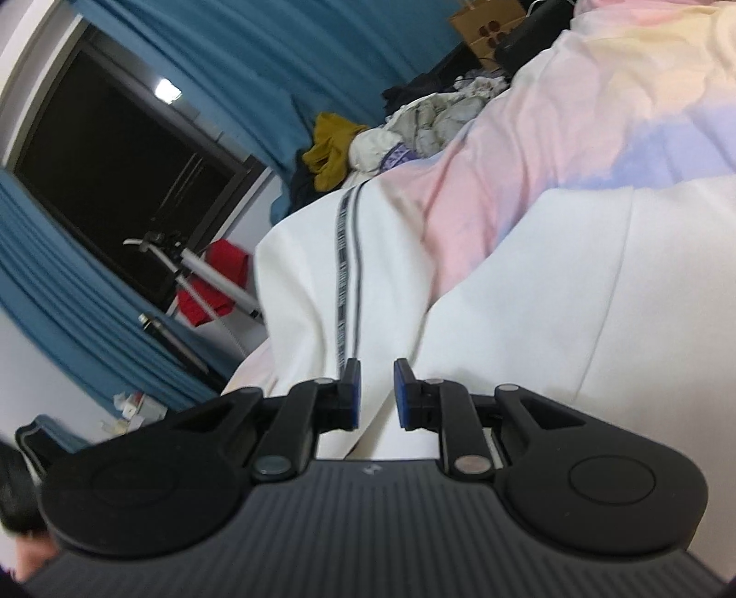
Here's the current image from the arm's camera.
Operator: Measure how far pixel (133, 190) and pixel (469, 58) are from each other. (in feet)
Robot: About 5.9 ft
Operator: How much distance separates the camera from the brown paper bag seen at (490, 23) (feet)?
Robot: About 3.0 ft
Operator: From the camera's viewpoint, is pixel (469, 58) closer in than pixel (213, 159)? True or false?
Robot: True
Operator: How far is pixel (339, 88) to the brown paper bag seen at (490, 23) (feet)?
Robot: About 2.2 ft
